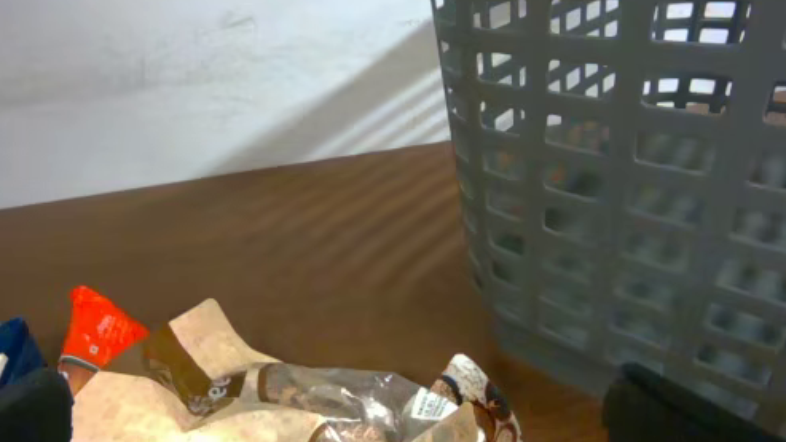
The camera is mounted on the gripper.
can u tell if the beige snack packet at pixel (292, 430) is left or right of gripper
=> The answer is left.
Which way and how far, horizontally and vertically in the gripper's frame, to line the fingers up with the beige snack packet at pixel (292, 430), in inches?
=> The gripper should go 1.1 in left and 4.6 in down.
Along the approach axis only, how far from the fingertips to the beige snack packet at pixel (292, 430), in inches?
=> 3.7 in forward.
